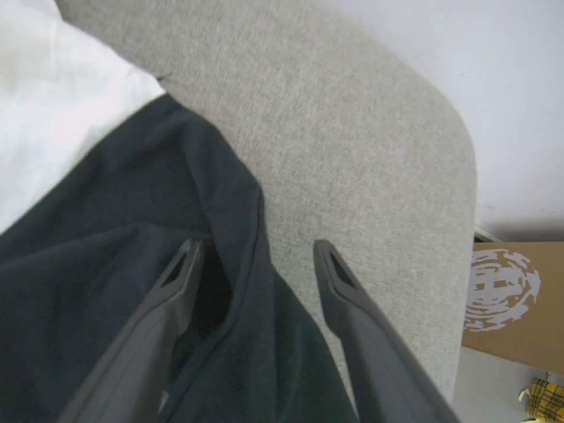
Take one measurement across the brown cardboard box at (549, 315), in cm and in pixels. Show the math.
Real size ≈ 23.2 cm
Edges: (549, 242), (549, 371)
Size in pixels = 371 − 242 = 129 px
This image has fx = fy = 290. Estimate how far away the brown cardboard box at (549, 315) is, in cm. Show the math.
Depth = focal length × real size / size in pixels = 290 × 23.2 / 129 = 52.2 cm
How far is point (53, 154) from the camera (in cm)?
11.6
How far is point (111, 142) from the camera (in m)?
0.12
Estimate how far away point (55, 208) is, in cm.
11.1
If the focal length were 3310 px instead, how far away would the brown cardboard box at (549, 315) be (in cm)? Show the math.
Depth = focal length × real size / size in pixels = 3310 × 23.2 / 129 = 595.3 cm
